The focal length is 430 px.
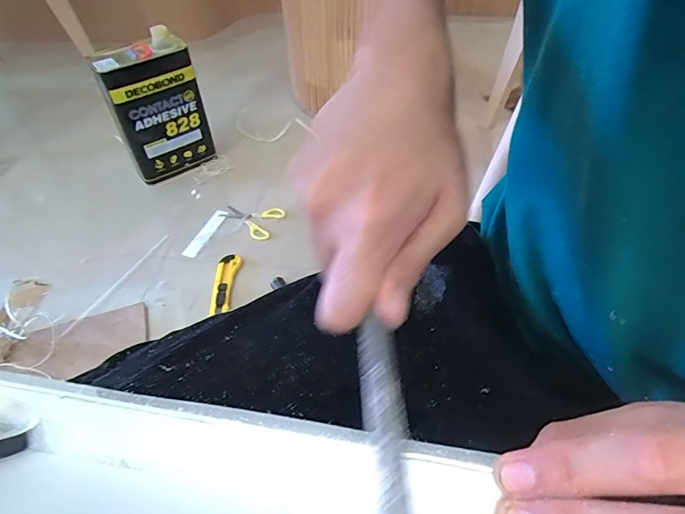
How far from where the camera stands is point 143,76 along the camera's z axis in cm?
77.6

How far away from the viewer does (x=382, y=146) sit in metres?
0.18

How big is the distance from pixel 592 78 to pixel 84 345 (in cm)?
68.6

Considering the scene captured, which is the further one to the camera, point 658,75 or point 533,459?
point 658,75

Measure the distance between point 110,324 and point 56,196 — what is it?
0.55 m

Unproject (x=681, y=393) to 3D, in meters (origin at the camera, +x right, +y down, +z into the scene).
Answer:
(0.193, 0.078, 0.244)

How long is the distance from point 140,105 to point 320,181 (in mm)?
759

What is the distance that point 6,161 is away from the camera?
37.84 inches

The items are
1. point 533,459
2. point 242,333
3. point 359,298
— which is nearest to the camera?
point 533,459

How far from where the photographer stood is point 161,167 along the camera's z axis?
90.3cm

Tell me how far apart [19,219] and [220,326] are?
1027mm

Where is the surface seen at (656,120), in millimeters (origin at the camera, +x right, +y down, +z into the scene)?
(134, -58, 183)

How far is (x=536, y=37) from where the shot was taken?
259mm

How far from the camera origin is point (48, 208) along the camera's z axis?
103.1cm

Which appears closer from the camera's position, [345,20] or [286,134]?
[345,20]

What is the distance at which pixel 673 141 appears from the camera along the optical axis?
184 mm

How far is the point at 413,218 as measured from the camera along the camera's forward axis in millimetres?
176

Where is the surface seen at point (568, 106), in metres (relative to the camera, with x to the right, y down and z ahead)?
(0.118, -0.078, 0.223)

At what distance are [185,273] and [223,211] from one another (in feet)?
0.54

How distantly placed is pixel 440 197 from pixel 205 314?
0.58m

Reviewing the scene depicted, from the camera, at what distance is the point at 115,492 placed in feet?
0.49

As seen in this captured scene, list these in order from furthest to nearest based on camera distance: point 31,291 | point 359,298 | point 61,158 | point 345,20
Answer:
point 61,158 > point 345,20 > point 31,291 > point 359,298

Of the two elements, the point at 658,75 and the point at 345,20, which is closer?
the point at 658,75
